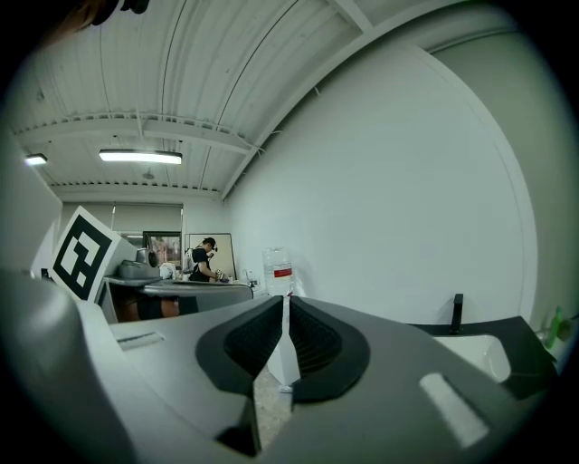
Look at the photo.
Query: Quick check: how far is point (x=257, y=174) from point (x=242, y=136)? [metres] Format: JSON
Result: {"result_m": 0.62}
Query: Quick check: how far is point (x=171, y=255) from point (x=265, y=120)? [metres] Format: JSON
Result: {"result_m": 3.36}
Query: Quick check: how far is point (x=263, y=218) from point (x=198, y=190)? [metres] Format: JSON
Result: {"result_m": 2.41}
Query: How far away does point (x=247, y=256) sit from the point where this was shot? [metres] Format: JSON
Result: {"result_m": 2.27}
